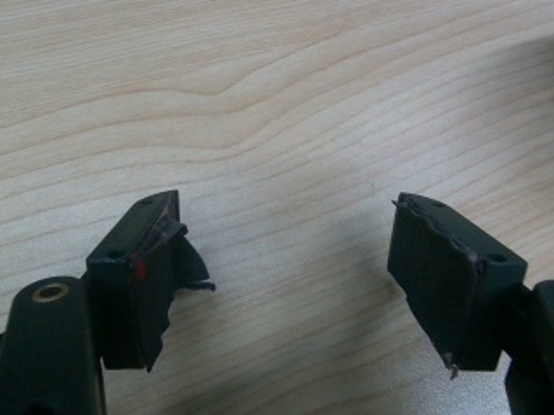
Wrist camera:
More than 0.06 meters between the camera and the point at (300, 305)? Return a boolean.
true
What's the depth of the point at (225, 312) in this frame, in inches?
4.6
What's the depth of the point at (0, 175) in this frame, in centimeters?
12.5
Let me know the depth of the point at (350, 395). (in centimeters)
11.1
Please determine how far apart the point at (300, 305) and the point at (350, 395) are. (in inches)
1.2
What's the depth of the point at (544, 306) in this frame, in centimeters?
6.5
